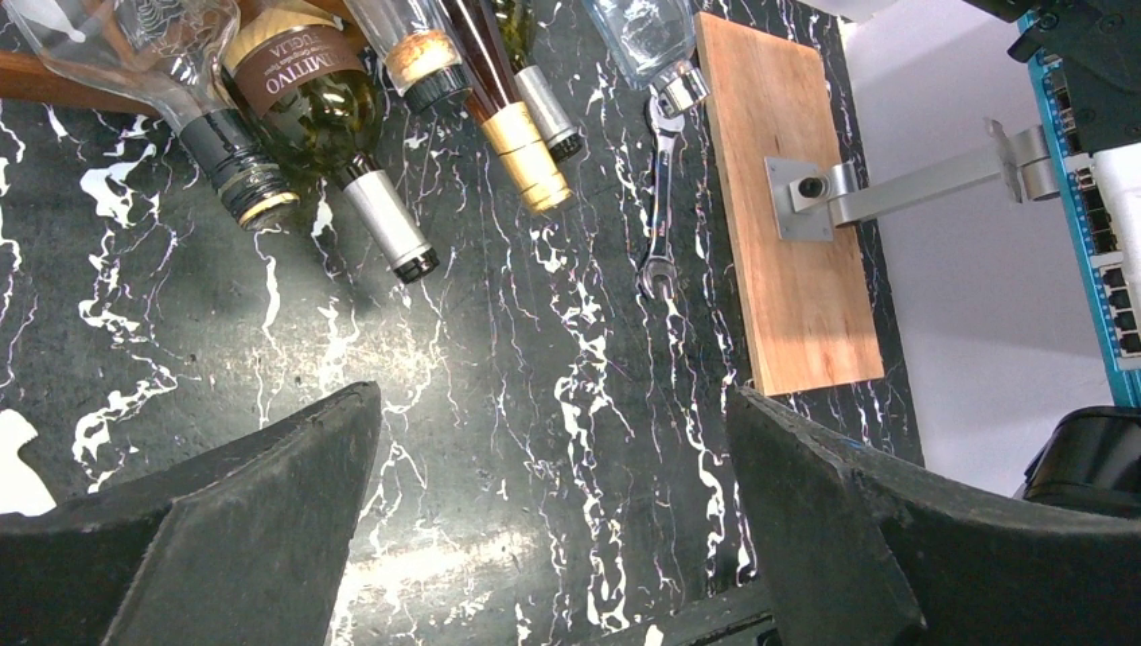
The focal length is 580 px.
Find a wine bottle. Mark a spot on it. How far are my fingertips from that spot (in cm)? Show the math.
Where the fingertips would meet: pixel (550, 398), depth ≈ 14.9 cm
Wine bottle: pixel (497, 106), depth ≈ 33.7 cm
Forward = object depth - fingertip depth = 33.7 - 14.9 = 18.8 cm
Right of the fingertips ≈ -3.4 cm
Down from the fingertips ≈ -14.6 cm
Total distance = √(forward² + right² + down²) = √(18.8² + (-3.4)² + (-14.6)²) = 24.0 cm
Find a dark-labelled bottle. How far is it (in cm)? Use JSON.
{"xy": [560, 133], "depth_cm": 42.7}
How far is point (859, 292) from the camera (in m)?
0.722
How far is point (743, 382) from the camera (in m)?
0.610
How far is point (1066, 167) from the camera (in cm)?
38.1
